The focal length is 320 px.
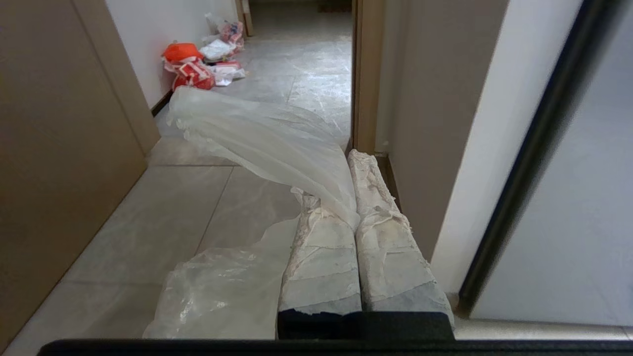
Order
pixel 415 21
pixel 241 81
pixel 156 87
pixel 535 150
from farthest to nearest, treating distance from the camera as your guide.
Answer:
pixel 241 81 > pixel 156 87 > pixel 415 21 > pixel 535 150

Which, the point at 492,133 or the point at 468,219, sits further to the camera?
the point at 468,219

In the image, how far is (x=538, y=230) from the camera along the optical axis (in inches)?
23.90

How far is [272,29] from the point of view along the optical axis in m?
3.226

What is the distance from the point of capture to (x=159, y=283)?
985mm

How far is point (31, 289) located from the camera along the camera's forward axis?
0.915 metres

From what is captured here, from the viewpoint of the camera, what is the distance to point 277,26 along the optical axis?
3.288 m

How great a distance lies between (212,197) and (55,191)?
0.492 meters

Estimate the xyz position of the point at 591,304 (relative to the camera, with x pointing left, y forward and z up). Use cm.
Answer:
(-65.2, 75.6, -29.2)

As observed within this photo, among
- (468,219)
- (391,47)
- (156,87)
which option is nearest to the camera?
(468,219)

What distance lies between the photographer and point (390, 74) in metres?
1.128

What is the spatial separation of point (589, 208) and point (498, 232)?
15.4cm

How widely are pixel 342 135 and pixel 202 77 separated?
39.42 inches

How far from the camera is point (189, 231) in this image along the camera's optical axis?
3.767ft

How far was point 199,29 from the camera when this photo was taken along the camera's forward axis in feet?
7.981

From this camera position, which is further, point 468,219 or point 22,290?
point 22,290

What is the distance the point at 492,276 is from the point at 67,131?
1.291 meters

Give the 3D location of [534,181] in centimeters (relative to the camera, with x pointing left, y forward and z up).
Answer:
(-36.9, 54.1, -0.1)

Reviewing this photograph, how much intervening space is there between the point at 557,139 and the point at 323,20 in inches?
133.66

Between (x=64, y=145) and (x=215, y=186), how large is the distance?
1.697ft

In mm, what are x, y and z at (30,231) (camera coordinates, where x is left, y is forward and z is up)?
(815, 909, -142)

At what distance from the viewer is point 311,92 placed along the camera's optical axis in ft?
6.604

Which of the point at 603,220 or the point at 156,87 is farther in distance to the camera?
the point at 156,87
